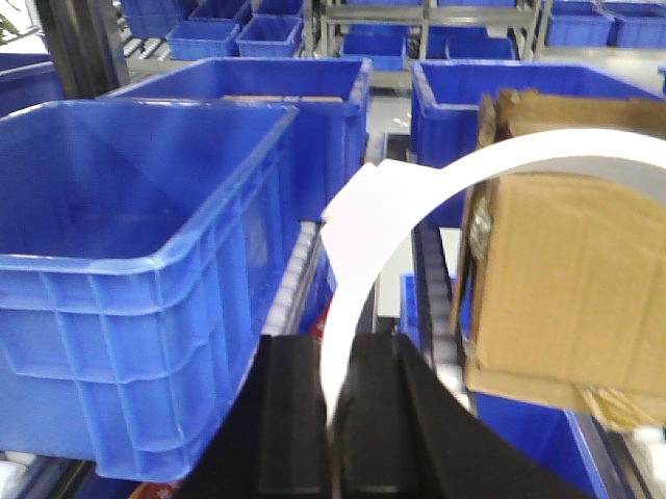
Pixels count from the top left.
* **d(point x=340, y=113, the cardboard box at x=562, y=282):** 0.377 m
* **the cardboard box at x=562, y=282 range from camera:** 0.369 m
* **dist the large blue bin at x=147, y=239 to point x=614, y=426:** 0.542 m
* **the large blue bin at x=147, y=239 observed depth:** 0.660 m
